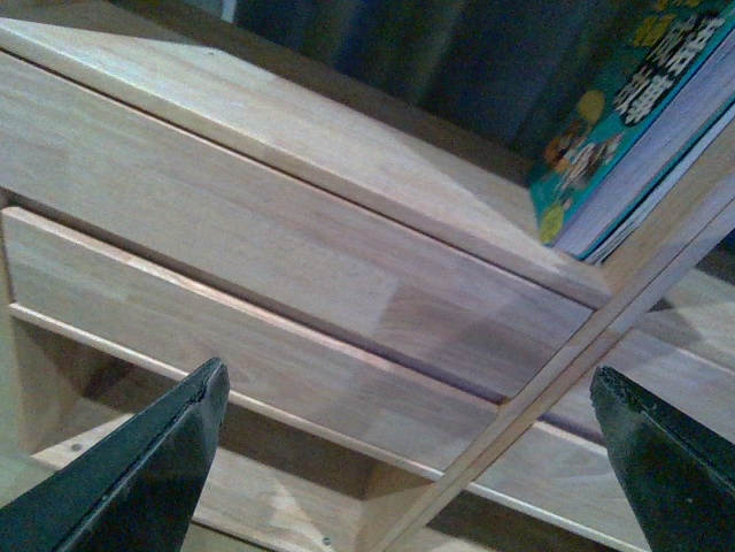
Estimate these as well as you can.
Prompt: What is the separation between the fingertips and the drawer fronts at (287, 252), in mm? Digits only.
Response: 326

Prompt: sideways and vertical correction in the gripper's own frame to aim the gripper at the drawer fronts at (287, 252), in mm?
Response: left 79, down 114

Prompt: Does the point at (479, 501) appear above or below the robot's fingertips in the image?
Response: Below

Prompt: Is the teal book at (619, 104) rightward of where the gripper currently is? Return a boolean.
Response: True

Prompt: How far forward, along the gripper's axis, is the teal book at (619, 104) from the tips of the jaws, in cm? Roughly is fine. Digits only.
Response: 35

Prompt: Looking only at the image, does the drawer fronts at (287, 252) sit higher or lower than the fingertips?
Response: Higher

